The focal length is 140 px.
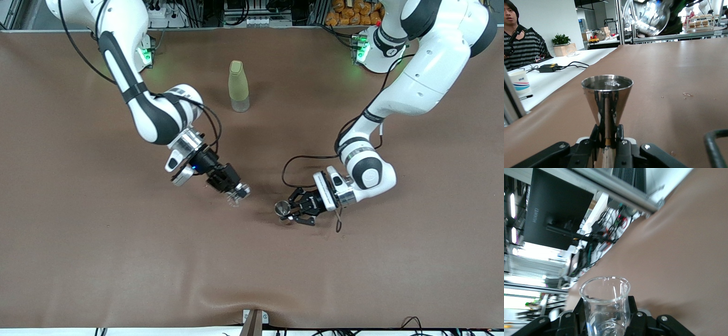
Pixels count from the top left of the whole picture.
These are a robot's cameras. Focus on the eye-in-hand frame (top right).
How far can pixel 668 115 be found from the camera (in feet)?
1.026

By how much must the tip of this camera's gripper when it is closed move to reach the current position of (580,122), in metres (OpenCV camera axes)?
(-0.078, 0.028, 0.166)

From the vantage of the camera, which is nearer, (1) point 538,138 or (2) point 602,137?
(2) point 602,137

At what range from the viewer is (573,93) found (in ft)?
1.595

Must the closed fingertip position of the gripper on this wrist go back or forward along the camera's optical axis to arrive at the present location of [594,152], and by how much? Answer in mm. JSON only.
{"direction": "back", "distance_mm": 38}

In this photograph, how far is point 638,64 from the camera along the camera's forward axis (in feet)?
2.342

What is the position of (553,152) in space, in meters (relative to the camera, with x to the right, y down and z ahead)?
(-0.048, 0.051, 0.102)

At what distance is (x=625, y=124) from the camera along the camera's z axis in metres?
0.303

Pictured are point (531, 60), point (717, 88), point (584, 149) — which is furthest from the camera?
point (531, 60)

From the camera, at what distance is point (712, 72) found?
0.506 meters

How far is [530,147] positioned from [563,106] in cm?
14.8

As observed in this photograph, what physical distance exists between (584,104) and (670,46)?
91.2 centimetres

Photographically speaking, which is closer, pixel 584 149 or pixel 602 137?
pixel 584 149

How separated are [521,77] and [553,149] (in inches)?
22.09

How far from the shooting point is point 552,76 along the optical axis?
74.2 centimetres

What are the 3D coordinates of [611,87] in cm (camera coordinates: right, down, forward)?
(-0.5, 0.2, 13.0)

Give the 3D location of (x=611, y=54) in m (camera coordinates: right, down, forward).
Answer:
(-0.042, -0.238, 1.051)

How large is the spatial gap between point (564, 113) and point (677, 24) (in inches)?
75.56

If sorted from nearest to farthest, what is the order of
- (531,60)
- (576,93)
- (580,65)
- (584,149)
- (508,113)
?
(584,149) < (508,113) < (576,93) < (580,65) < (531,60)

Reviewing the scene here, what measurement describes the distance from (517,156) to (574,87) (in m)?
0.312

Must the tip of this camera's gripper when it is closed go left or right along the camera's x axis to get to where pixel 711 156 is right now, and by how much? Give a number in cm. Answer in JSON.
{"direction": "right", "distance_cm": 15.9}

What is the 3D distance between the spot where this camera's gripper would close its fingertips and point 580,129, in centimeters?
16.5

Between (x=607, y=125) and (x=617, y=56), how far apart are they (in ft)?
2.918

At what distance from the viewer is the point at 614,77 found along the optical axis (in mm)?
137

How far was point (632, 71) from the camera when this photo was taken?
2.067 feet

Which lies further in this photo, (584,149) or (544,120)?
(544,120)

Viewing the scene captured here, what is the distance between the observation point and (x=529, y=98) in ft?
1.640
